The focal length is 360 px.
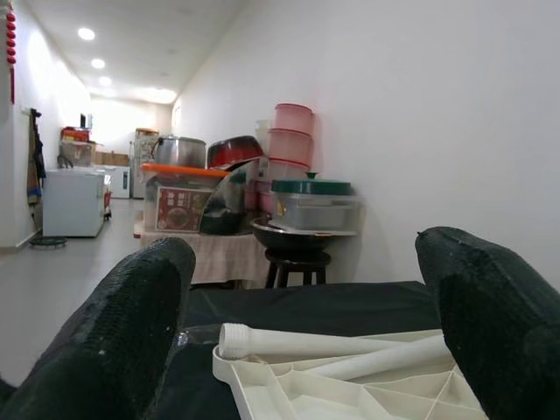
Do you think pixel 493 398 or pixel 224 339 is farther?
pixel 224 339

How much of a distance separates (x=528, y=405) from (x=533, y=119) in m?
0.931

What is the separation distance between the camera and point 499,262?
0.072 metres

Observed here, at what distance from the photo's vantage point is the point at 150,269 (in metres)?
0.076

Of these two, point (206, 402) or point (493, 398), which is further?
point (206, 402)

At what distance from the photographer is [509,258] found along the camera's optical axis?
72 mm

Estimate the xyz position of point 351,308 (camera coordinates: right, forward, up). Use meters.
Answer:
(0.163, 0.846, -0.227)

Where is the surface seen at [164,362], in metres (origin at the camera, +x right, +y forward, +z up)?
(-0.026, 0.078, -0.033)

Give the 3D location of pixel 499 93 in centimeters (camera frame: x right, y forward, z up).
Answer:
(52.4, 85.6, 28.9)

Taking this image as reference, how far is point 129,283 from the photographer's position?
0.233 ft

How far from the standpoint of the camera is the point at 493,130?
862 mm

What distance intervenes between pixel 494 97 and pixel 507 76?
0.169 ft

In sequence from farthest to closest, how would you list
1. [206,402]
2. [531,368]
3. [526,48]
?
[526,48] → [206,402] → [531,368]

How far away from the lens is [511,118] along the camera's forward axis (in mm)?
830

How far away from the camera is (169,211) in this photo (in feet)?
4.626

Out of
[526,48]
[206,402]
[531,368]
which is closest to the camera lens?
[531,368]

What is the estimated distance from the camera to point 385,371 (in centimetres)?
55.4

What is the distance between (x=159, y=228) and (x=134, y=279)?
1420mm

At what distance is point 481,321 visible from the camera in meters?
0.072

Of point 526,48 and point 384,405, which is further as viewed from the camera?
point 526,48

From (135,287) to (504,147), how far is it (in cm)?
96.6
